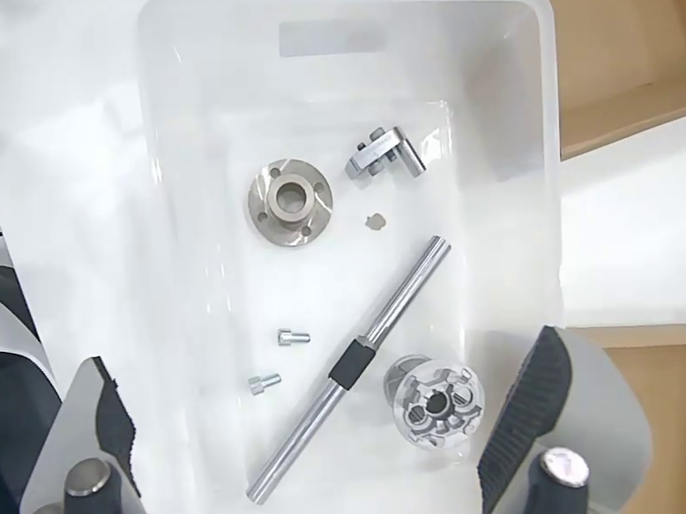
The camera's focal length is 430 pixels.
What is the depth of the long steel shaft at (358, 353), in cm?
30.8
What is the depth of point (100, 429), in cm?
9.2
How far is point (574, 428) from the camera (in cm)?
7.9
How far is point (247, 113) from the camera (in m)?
0.28
